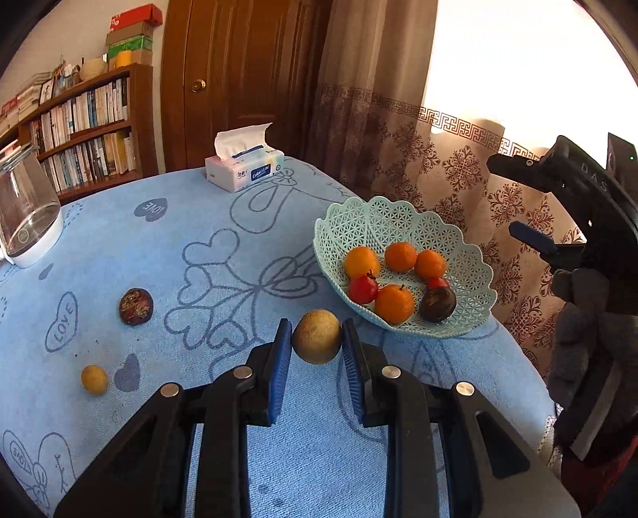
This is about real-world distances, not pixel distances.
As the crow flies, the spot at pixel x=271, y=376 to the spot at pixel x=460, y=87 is 79.8 cm.
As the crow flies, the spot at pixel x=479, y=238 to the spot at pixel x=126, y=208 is 74.7 cm.
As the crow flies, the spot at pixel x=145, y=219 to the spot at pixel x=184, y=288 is 17.3 cm.
